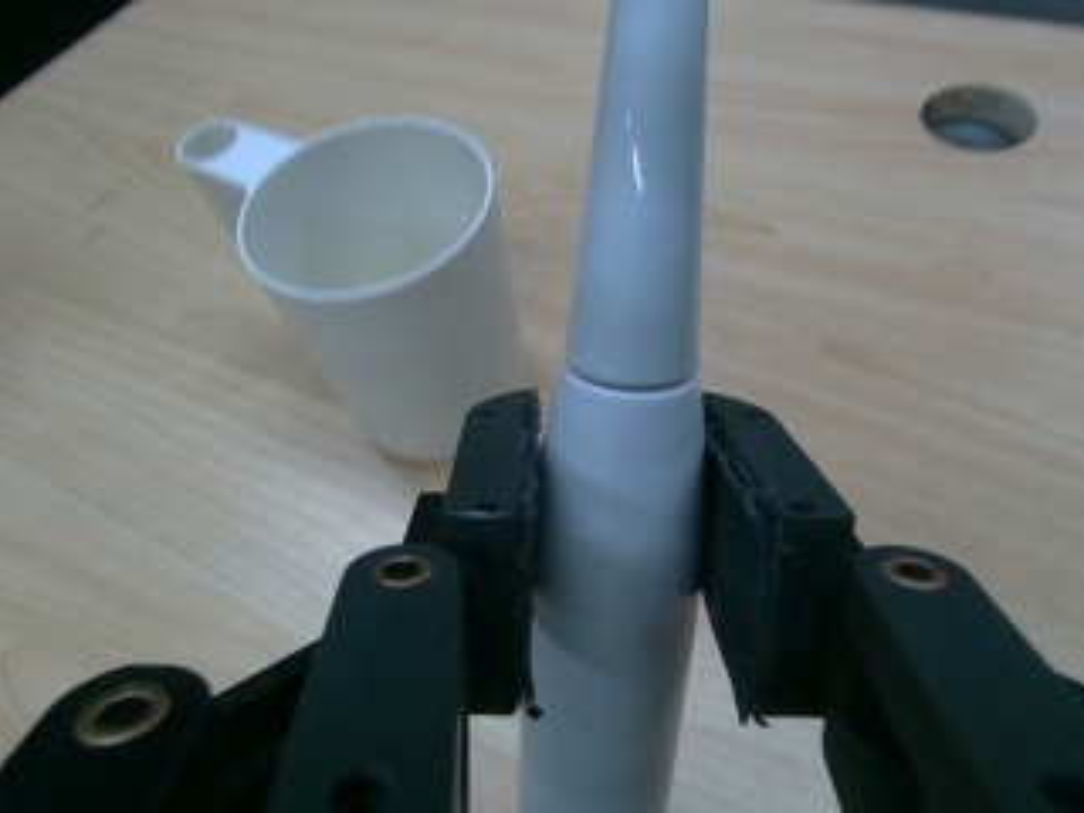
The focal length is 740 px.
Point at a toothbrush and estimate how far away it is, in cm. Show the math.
Pixel: (614, 597)
Endpoints: (558, 402), (700, 412)
Apparent span = √((700 - 558)² + (412 - 402)²) = 142 px
Actual span ≈ 1.7 cm
Depth = focal length · actual span / apparent span = 740 · 1.7 / 142 = 8.9 cm
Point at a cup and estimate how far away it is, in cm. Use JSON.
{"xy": [353, 208], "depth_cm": 24.7}
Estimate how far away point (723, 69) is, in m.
0.384
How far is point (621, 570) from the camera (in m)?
0.089
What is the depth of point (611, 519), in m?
0.087
